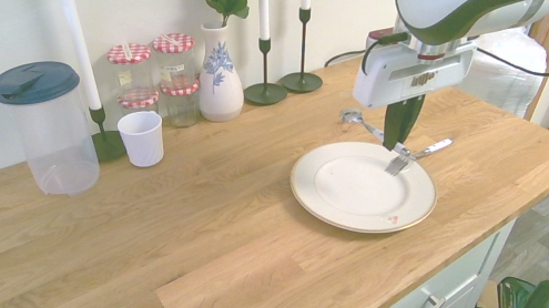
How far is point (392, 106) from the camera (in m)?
0.642
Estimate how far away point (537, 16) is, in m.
0.460
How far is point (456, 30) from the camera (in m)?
0.416
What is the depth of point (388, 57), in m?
0.551
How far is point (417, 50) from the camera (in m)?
0.559
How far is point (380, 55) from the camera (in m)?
0.553
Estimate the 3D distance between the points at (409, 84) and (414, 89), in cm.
1.5
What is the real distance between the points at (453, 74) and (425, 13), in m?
0.245
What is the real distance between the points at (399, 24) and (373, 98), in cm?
9.9
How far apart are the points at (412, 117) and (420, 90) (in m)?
0.053
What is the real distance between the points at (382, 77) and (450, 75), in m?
0.140
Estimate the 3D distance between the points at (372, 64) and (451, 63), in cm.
14.9
